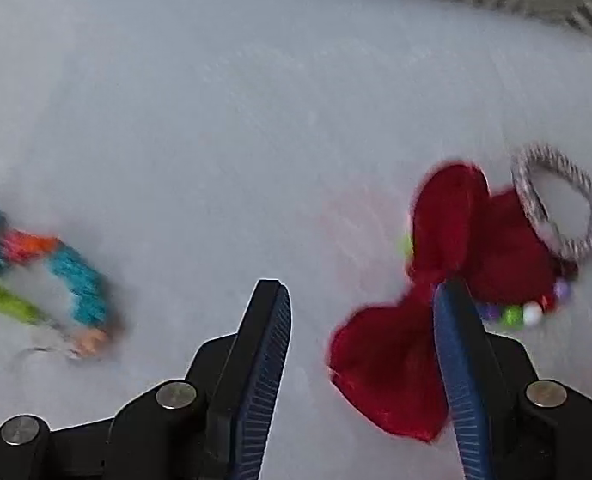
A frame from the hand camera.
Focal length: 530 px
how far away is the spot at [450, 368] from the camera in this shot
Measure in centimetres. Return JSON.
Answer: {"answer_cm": 9.9}
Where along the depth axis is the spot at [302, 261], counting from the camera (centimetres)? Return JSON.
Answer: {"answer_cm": 20.0}
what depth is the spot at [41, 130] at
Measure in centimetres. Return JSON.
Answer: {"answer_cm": 19.8}
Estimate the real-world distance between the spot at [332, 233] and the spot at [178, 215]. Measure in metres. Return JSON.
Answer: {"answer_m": 0.059}
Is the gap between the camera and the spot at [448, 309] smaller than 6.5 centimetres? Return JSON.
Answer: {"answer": false}
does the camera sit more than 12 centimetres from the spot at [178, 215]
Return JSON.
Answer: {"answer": true}
